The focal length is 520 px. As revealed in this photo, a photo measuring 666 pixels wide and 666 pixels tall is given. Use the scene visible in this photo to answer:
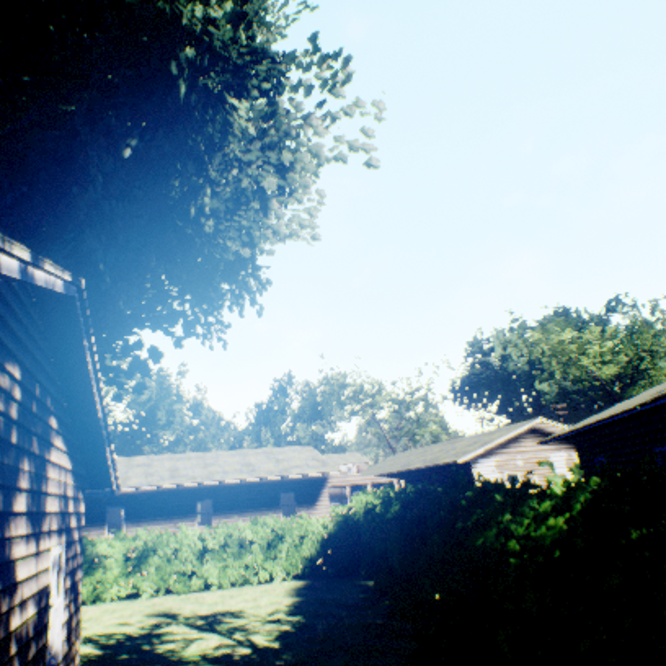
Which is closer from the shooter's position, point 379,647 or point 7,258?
point 7,258

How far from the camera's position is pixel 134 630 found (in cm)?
1381

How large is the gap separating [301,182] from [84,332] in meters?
10.3

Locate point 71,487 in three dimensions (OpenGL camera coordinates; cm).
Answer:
(-448, -263, -845)

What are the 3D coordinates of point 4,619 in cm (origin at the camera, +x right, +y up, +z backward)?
(-323, -280, -479)

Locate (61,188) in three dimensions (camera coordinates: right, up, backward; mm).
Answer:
(-7089, 3754, -12843)

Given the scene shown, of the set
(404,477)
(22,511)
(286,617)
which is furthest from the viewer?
(404,477)

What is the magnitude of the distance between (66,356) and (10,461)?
241cm

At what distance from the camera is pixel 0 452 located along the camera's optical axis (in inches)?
188

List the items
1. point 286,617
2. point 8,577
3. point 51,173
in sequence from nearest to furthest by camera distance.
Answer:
point 8,577, point 51,173, point 286,617

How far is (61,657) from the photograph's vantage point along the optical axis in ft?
24.1

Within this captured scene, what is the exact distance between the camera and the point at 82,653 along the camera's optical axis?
11.8 meters

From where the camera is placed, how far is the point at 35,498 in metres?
6.05

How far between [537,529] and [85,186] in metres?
13.5

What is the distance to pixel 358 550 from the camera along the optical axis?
2160cm

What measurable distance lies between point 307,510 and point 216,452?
798 centimetres

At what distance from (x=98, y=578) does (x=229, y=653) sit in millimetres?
10068

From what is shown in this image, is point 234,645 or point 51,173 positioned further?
point 51,173

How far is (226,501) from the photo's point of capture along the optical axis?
30.5 m

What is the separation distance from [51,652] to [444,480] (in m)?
31.5

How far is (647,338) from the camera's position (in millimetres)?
81124

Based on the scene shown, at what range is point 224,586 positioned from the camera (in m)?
19.9
